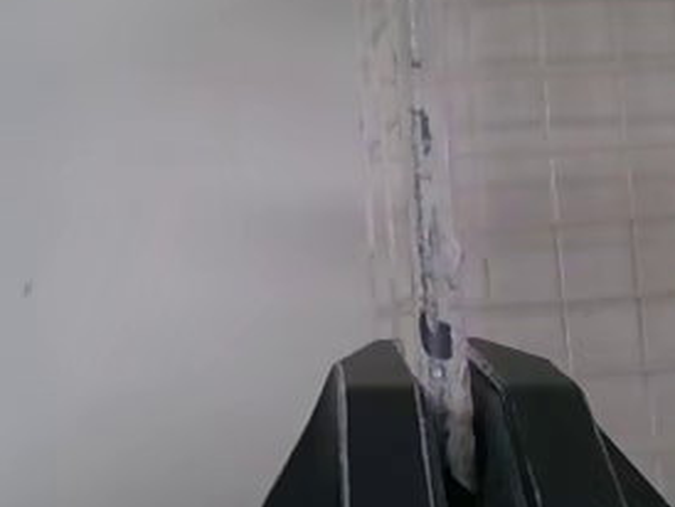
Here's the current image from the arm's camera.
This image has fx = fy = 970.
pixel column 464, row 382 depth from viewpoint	8 cm
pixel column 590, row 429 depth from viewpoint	7 cm
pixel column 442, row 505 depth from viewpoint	7 cm
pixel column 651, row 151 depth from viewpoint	21 cm
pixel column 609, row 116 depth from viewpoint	21 cm
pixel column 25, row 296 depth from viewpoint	19 cm
